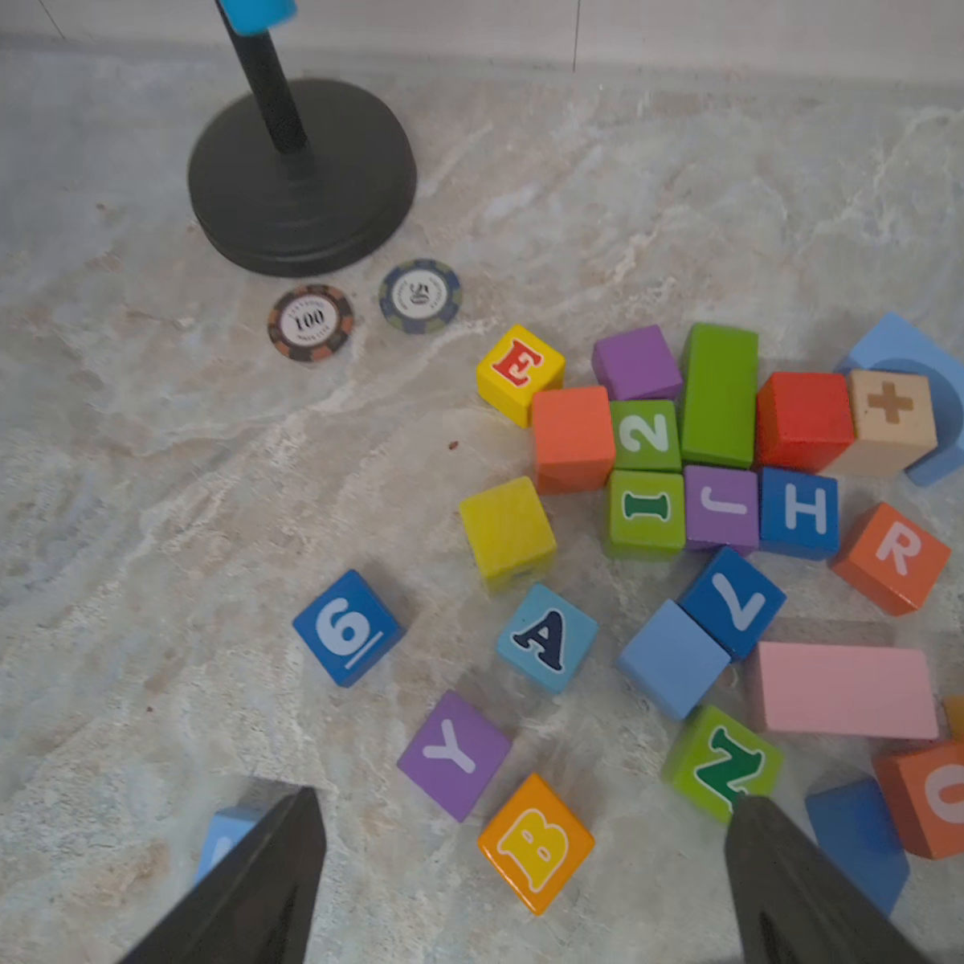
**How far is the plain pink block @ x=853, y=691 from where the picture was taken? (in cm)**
I'd say 20 centimetres.

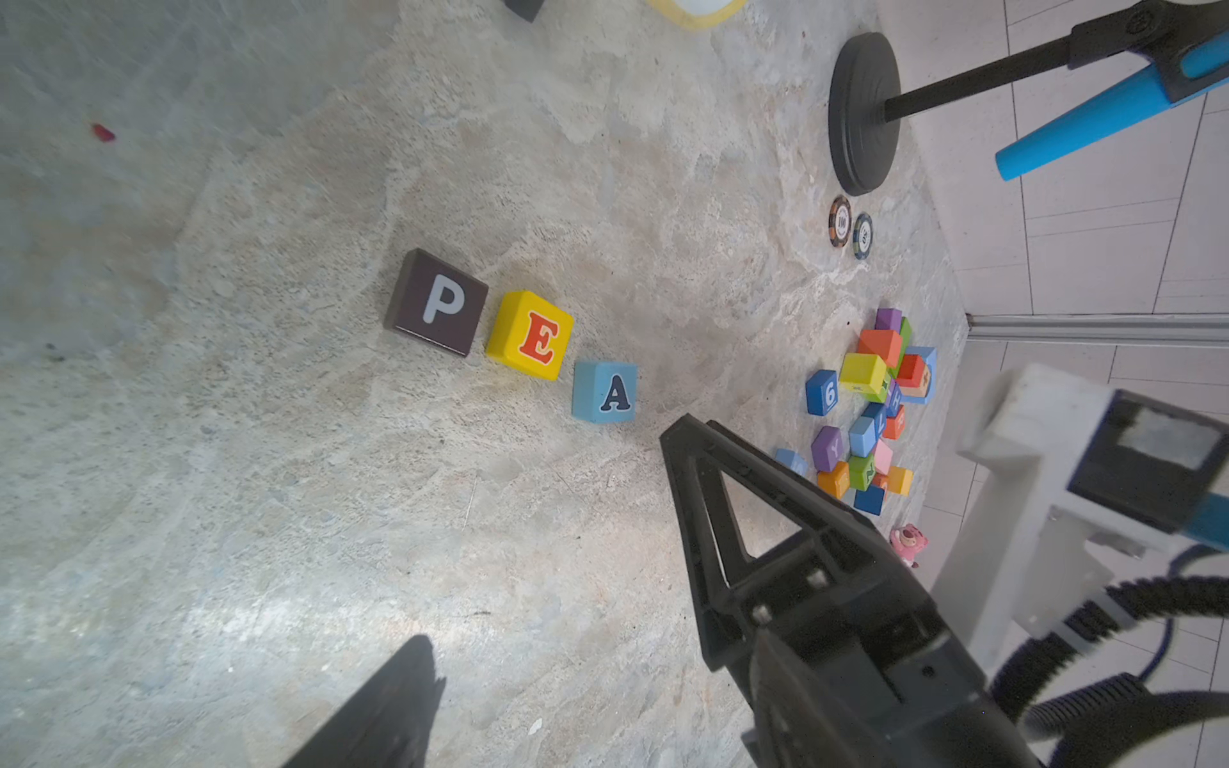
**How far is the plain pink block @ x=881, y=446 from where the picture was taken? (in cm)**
I'd say 49 centimetres.

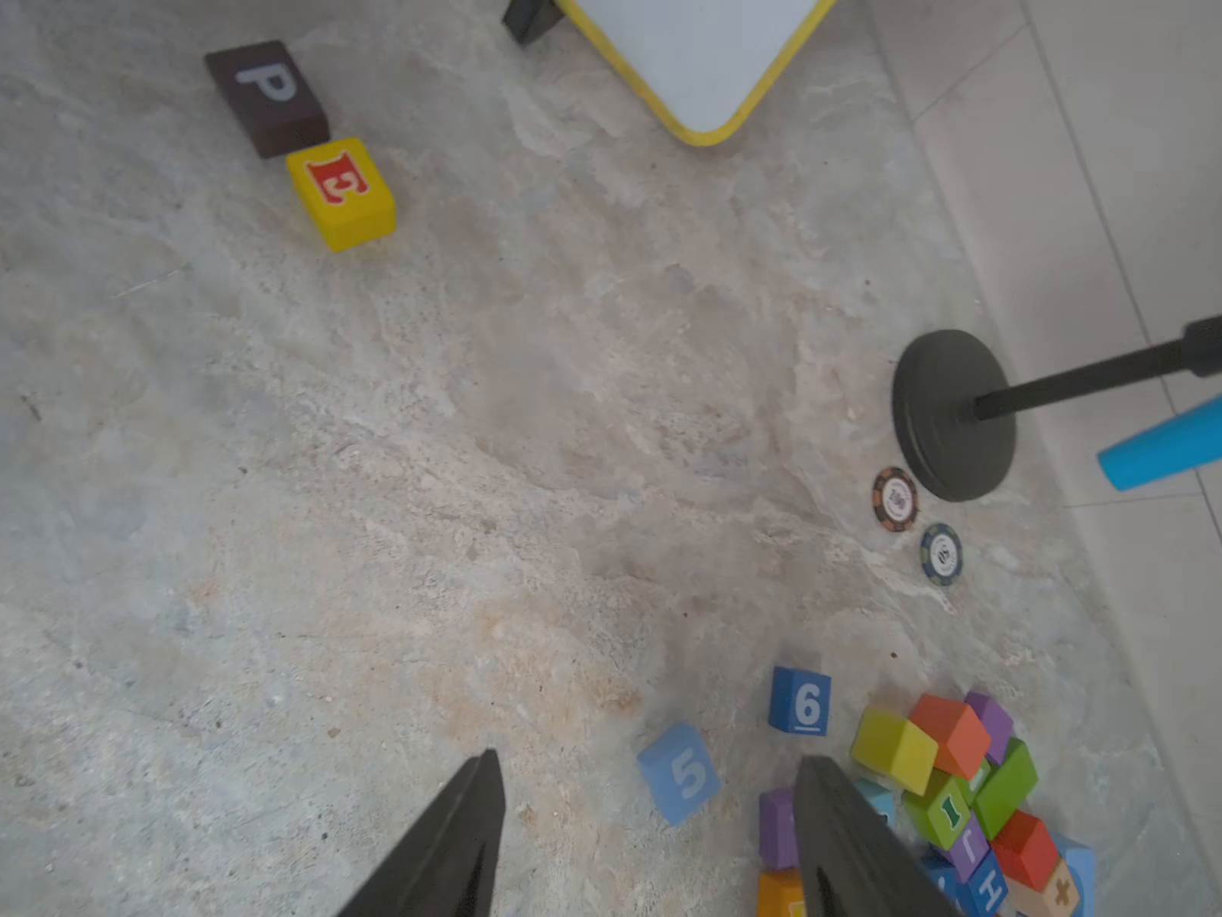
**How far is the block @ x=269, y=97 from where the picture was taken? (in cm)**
I'd say 21 centimetres.

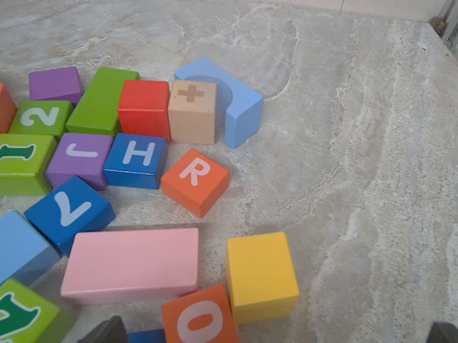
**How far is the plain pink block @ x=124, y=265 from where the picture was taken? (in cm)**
I'd say 15 centimetres.

